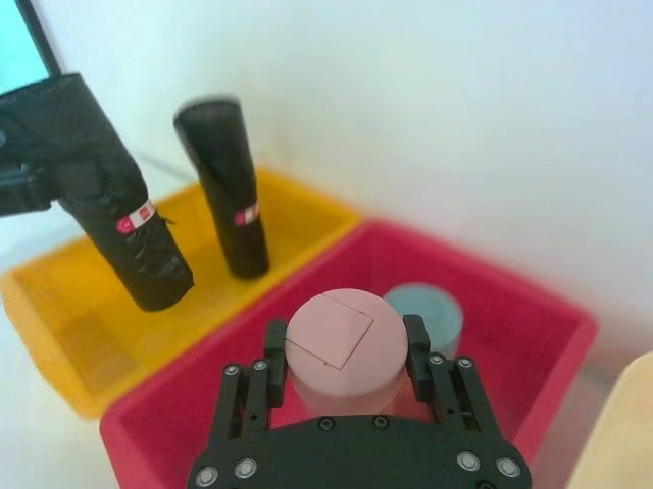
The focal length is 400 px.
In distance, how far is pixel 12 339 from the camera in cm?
35.1

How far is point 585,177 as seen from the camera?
232mm

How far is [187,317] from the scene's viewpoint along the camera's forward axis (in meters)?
0.357

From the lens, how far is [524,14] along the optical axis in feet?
0.699

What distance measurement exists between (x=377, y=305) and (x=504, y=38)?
0.178 meters

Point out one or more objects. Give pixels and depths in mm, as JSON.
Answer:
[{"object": "pink-capped canister", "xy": [345, 351], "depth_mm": 141}]

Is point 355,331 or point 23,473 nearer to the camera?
point 355,331

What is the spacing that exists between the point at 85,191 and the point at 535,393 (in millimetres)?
311

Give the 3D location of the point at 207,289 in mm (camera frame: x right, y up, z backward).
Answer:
(-115, -43, -382)

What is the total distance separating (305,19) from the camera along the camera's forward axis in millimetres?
314

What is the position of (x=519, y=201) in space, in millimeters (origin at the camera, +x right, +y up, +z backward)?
(129, 29, -269)

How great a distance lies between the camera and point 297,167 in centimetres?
40.8

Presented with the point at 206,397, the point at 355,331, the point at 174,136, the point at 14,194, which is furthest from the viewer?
the point at 174,136

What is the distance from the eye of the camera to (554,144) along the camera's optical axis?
0.771 feet

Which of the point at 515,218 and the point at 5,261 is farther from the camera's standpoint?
the point at 5,261

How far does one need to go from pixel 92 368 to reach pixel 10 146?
0.624 ft

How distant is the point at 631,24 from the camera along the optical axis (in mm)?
185

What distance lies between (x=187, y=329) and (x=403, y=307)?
0.657ft
